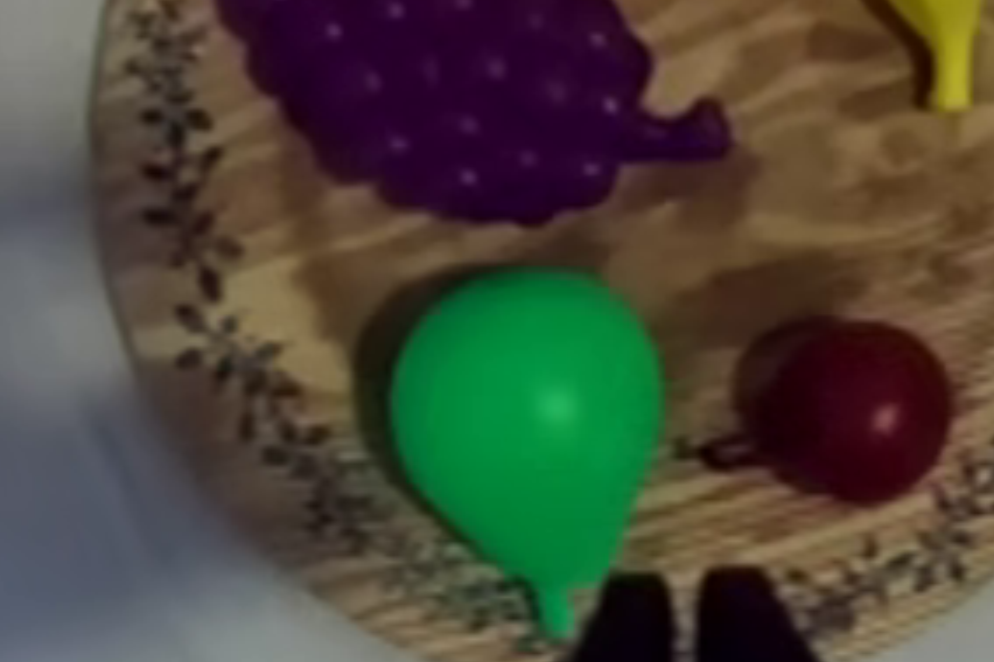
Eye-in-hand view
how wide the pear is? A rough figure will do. 7 cm.
